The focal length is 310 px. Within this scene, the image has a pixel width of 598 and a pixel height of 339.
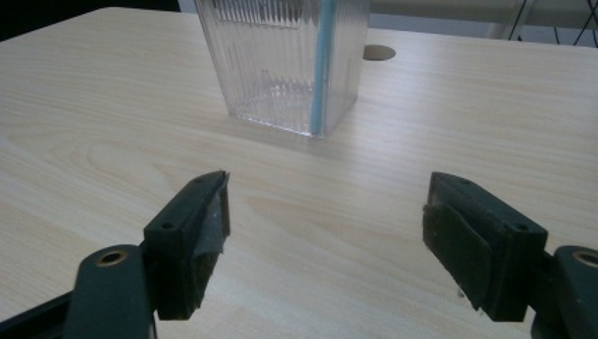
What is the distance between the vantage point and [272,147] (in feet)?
0.801

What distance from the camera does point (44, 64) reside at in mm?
397

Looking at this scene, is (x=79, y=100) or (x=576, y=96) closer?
(x=576, y=96)

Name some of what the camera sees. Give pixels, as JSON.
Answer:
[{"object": "clear ribbed container", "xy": [282, 64]}]

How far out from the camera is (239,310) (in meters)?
0.152

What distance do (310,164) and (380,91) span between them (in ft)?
0.408

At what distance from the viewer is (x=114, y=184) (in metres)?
0.223

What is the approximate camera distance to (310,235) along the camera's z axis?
0.595ft

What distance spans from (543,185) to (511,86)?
13.9 cm

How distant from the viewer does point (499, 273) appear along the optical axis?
0.220 feet

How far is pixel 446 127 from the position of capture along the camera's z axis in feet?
0.820

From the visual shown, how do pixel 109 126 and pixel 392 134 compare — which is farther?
pixel 109 126

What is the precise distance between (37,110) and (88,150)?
11.2 centimetres

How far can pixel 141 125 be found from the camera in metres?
0.278

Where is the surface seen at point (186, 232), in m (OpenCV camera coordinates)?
(-0.024, 0.014, 0.067)

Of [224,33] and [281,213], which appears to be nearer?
[281,213]

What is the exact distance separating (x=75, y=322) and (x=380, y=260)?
0.478 feet

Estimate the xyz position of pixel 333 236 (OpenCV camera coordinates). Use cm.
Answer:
(2.1, 3.9, 18.0)
